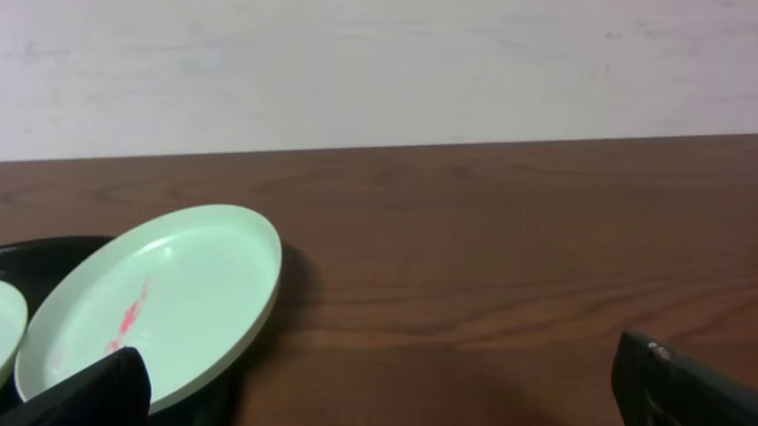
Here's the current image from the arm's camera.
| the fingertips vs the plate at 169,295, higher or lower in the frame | lower |
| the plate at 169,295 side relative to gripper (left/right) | left |
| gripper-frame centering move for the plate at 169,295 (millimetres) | 147 to the left, 132 down |
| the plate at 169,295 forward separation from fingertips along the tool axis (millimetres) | 215 |
